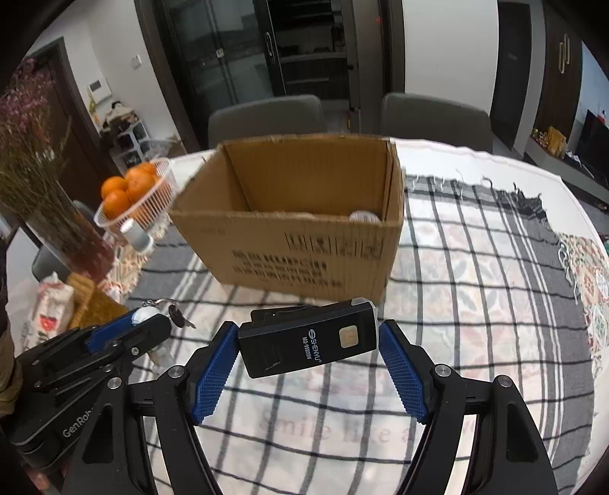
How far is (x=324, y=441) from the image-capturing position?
198 millimetres

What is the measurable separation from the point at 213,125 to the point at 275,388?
71.9cm

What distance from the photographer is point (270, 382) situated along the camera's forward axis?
0.805 feet

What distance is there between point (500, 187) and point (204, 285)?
0.64 meters

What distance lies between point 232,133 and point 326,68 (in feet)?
9.04

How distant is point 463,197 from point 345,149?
28.5 cm

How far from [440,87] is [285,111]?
3.461 ft

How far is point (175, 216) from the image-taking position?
0.21 metres

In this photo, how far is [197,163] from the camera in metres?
0.60

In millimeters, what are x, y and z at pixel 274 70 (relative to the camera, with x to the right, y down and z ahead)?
(-206, -1162, 1062)

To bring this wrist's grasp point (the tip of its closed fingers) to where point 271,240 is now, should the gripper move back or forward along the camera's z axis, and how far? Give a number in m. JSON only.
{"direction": "forward", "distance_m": 0.081}

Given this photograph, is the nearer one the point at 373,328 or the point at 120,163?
the point at 373,328

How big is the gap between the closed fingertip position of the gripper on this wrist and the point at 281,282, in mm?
155

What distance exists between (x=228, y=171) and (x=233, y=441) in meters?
0.36

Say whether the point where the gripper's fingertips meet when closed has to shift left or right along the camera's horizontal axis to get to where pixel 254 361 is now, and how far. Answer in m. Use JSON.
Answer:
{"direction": "left", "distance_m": 0.027}

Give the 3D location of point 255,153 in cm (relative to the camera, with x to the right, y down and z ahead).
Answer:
(-7.3, -15.0, 29.5)

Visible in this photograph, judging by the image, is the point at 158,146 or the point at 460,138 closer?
the point at 460,138

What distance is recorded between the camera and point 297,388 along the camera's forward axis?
0.779ft

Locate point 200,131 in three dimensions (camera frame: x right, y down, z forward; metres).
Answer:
(-0.845, -1.023, 1.485)

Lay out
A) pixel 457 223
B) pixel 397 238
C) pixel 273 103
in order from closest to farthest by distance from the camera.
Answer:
pixel 397 238 < pixel 457 223 < pixel 273 103

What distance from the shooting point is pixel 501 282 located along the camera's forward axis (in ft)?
0.88

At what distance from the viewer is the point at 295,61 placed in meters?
2.24

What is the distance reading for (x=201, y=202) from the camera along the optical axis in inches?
10.54

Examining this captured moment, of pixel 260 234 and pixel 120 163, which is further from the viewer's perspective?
pixel 120 163

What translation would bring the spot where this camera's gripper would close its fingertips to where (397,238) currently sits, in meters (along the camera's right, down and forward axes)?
(0.069, -0.055, 0.045)

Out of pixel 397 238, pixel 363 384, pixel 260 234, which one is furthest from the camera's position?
pixel 363 384

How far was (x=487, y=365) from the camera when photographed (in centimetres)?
20.8
